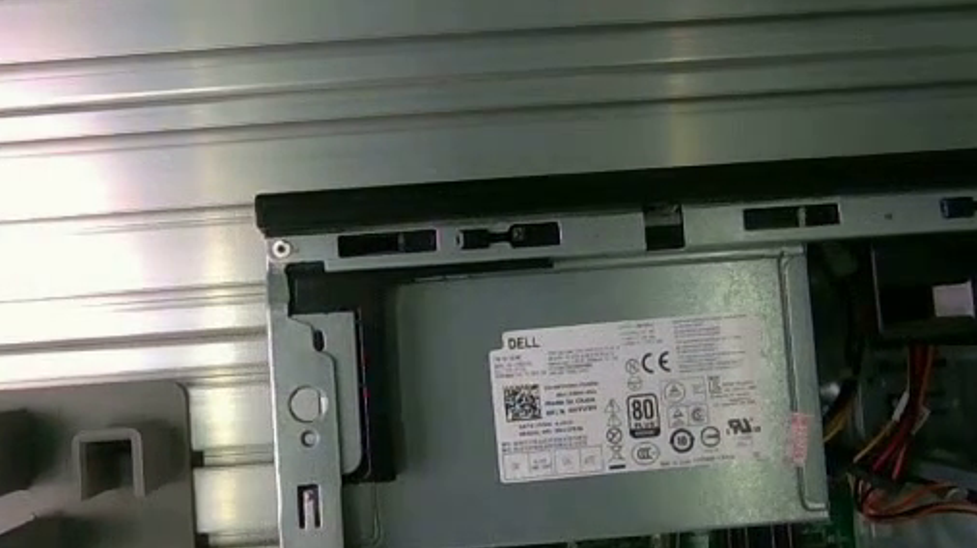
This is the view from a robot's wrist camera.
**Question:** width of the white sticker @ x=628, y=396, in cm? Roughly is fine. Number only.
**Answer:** 4

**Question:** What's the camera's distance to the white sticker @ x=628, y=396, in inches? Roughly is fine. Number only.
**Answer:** 9

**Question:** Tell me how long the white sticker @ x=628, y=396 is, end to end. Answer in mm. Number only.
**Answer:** 77

